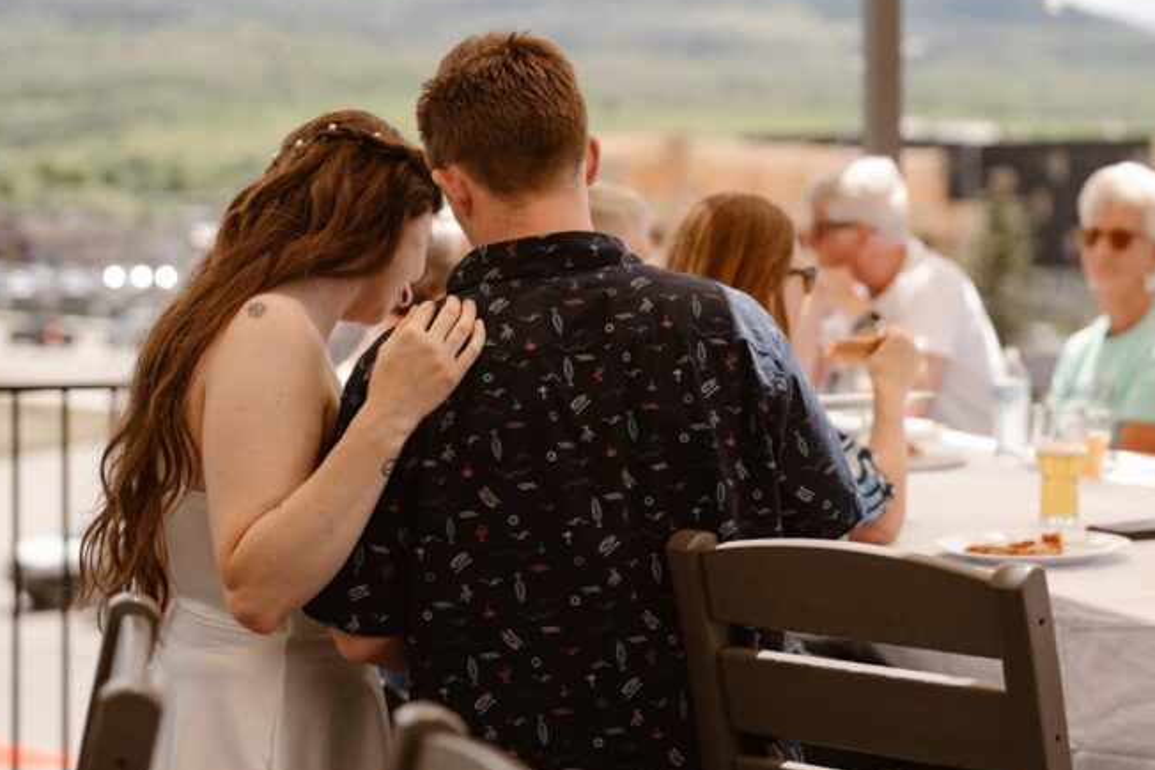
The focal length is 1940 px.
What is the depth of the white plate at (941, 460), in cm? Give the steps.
Opposite edges: (908, 458), (966, 458)
Physical size ≈ 10.2 cm
Size in pixels = 966 - 908 = 58 px
Depth = focal length × physical size / size in pixels = 1940 × 10.2 / 58 = 341.2 cm
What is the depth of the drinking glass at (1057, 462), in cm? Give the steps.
Opposite edges: (1060, 407), (1060, 533)
Physical size ≈ 18.1 cm
Size in pixels = 533 - 407 = 126 px
Depth = focal length × physical size / size in pixels = 1940 × 18.1 / 126 = 278.7 cm
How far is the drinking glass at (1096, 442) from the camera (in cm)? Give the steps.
Opposite edges: (1098, 406), (1098, 479)
Physical size ≈ 12.4 cm
Size in pixels = 479 - 406 = 73 px
Depth = focal length × physical size / size in pixels = 1940 × 12.4 / 73 = 329.5 cm
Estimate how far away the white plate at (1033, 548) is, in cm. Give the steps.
Opposite edges: (937, 553), (1130, 546)
Physical size ≈ 25.2 cm
Size in pixels = √((1130 - 937)² + (553 - 546)²) = 193 px
Depth = focal length × physical size / size in pixels = 1940 × 25.2 / 193 = 253.3 cm
